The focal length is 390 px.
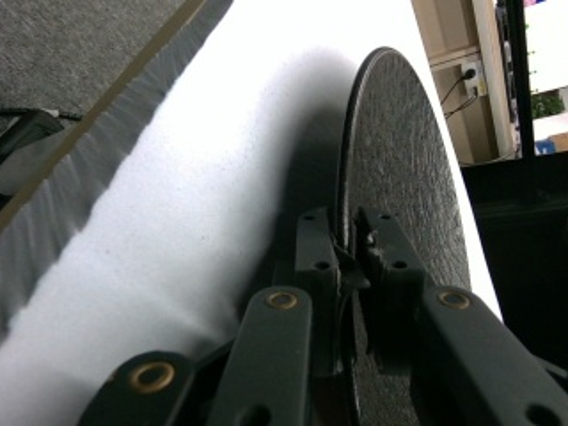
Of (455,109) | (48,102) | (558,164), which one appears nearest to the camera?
(48,102)

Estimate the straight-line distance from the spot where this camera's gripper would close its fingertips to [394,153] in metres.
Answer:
0.072

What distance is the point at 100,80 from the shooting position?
2.367ft

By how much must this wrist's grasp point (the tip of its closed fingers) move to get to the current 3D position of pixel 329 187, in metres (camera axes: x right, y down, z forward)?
(-0.002, -0.017, 0.024)

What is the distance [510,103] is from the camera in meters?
1.186

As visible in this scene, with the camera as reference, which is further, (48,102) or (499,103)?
(499,103)

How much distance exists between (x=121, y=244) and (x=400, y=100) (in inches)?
5.64

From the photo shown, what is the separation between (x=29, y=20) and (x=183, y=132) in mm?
722

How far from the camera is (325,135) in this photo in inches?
5.53

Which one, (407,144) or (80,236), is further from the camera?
(407,144)

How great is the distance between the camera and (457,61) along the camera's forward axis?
118.7 cm

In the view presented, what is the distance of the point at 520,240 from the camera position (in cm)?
116.9

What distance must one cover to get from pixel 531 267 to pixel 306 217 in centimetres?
135.2

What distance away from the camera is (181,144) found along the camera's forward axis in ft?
0.270

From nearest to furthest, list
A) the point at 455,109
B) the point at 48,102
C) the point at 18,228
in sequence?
the point at 18,228 → the point at 48,102 → the point at 455,109

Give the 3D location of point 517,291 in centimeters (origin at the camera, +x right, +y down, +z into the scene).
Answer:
(76.6, 25.9, 120.3)

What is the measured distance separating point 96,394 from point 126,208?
0.097 ft

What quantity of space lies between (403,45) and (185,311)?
286 millimetres

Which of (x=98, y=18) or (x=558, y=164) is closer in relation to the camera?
(x=98, y=18)

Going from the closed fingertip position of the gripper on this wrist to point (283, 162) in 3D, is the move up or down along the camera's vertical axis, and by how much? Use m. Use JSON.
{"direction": "up", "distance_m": 0.023}

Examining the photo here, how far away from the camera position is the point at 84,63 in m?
0.699

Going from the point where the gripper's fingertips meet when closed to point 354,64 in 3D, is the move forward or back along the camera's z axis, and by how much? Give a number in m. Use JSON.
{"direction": "forward", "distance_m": 0.073}

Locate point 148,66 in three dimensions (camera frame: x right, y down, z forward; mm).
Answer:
(-28, -31, 84)

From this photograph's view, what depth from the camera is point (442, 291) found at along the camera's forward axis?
68mm

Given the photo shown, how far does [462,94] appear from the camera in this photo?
123.5cm

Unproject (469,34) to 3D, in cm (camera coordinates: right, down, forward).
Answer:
(56.8, -54.7, 113.3)
